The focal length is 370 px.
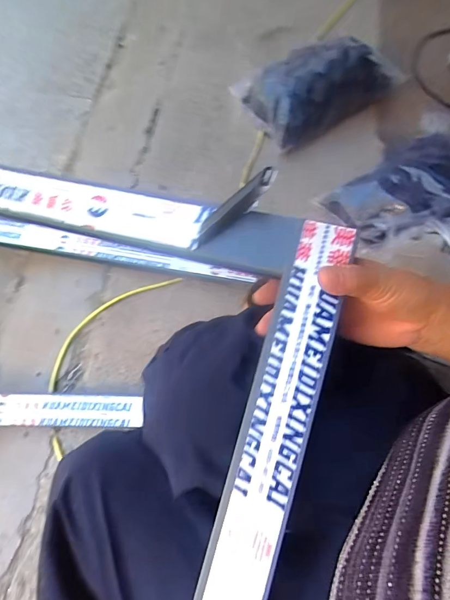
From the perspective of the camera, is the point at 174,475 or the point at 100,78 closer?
the point at 174,475

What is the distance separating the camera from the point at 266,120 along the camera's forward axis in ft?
3.07

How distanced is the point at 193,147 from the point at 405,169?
513mm

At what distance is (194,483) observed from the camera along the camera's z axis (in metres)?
0.30

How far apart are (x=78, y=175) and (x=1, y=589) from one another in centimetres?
89.9

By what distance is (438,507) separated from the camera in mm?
197

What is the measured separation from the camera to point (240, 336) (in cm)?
30.7

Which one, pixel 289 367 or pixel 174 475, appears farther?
pixel 174 475

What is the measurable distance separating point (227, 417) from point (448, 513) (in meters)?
0.16

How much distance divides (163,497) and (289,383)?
0.562 feet

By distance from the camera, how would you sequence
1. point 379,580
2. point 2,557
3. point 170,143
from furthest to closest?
point 170,143, point 2,557, point 379,580

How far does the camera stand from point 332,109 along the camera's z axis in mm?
944

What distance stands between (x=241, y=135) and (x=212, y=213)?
785 millimetres

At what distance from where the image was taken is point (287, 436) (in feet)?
0.89

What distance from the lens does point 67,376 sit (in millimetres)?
775

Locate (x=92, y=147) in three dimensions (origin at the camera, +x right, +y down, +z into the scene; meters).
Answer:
(-0.382, -0.438, 1.056)

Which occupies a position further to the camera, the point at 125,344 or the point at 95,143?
the point at 95,143

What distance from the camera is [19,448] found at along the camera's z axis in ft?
2.36

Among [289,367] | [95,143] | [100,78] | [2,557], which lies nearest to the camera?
[289,367]

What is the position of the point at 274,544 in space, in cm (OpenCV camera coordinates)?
(3.5, 17.4, 26.0)

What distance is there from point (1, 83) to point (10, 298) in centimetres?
72.7

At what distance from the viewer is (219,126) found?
99.8cm

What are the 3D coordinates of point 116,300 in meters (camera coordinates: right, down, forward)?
(-0.233, 0.001, 0.787)
